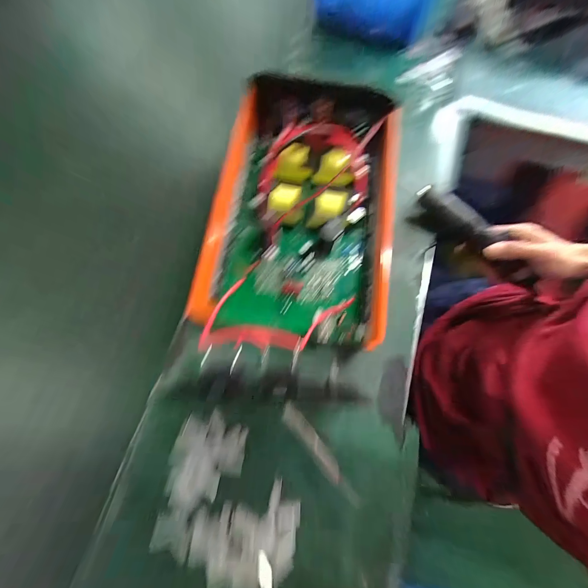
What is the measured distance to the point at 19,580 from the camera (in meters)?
0.74

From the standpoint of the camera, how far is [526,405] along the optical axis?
1.011 feet

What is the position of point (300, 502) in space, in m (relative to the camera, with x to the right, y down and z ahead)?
(0.007, 0.221, 0.269)

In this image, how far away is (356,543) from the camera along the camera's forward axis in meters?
0.26

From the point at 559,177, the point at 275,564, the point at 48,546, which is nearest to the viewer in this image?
the point at 275,564

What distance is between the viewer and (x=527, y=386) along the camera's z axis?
310mm

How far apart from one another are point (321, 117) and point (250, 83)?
0.318ft

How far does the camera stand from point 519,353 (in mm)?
321

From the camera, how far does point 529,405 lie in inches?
12.06

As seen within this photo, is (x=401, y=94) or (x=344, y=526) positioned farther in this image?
(x=401, y=94)

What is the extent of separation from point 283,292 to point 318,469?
7.83 inches

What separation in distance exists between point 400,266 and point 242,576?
378 millimetres

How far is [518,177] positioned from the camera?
70.0 cm

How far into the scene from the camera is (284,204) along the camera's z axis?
0.30 m

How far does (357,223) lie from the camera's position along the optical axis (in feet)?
1.02

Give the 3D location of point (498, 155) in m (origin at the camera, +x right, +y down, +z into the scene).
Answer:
(0.519, -0.354, 0.645)

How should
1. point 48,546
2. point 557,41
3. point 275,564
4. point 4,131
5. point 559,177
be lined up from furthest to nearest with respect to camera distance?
point 48,546 → point 559,177 → point 4,131 → point 557,41 → point 275,564

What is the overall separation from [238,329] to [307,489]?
189 millimetres

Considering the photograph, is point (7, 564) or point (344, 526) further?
point (7, 564)

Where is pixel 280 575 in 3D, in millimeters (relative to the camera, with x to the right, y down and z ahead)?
(-13, 268, 240)

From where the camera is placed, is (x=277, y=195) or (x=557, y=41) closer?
(x=277, y=195)

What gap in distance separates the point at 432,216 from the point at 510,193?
618 millimetres

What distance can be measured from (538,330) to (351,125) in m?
0.34
